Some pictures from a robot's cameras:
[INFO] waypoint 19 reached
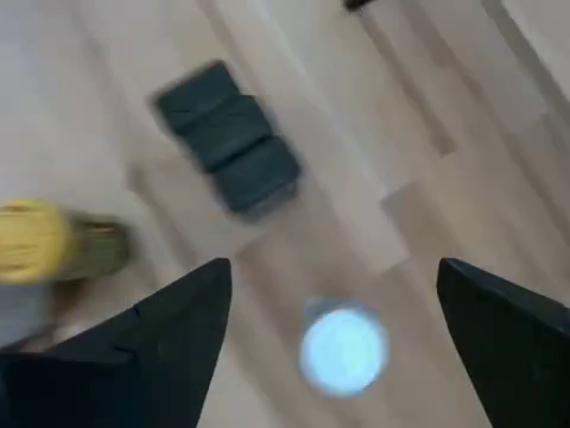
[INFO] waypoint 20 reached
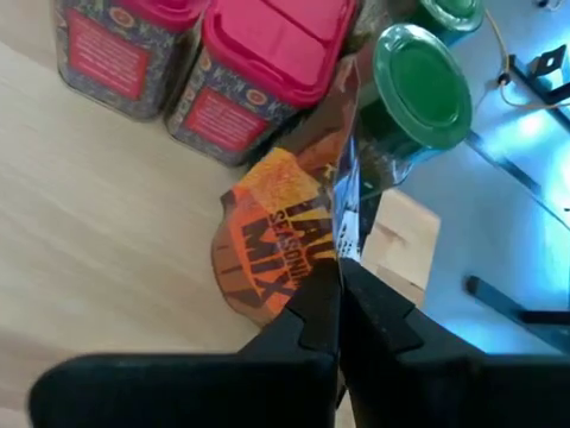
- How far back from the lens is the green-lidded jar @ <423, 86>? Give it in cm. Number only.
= 12
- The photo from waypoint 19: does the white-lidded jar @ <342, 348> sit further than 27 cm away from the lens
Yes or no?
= no
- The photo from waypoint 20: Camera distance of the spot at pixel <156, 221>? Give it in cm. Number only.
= 18
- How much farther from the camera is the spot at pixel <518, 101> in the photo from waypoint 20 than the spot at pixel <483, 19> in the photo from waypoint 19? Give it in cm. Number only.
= 172
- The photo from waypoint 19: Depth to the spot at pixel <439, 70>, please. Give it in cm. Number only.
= 34
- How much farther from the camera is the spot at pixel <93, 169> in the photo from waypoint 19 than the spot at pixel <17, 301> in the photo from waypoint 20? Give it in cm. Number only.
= 18
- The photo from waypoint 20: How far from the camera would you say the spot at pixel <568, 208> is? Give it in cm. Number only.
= 208
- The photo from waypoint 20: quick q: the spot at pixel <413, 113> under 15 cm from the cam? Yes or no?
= yes
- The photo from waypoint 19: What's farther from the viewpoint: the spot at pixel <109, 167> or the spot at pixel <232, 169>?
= spot at pixel <109, 167>
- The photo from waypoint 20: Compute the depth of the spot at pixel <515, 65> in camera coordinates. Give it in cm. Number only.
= 211
